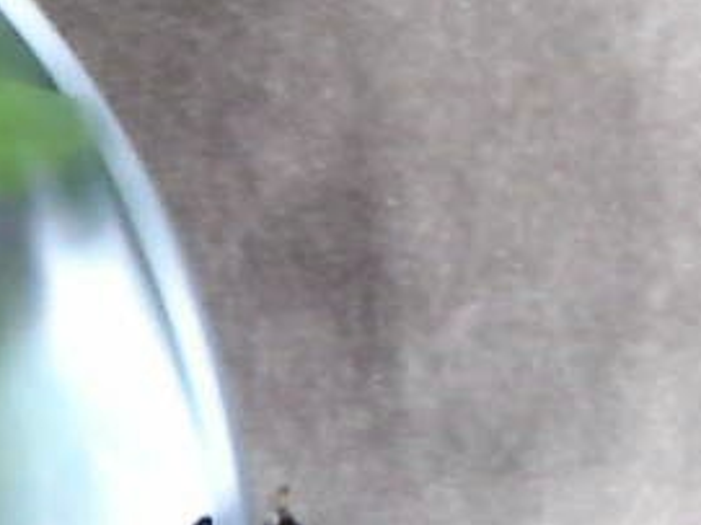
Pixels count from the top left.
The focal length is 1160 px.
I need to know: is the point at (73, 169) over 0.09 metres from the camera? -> yes
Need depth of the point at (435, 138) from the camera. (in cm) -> roughly 21 centimetres
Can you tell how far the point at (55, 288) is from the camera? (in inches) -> roughly 6 inches
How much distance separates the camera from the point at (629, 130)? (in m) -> roughly 0.19 metres
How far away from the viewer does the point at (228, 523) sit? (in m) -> roughly 0.12 metres
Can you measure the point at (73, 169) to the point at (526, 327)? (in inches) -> roughly 3 inches
